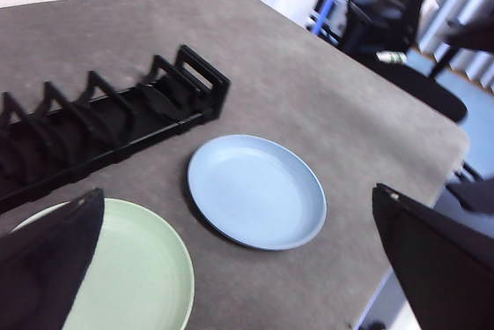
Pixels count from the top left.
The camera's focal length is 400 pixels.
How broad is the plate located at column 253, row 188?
Roughly 20.0 cm.

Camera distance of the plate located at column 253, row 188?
Roughly 57.7 cm.

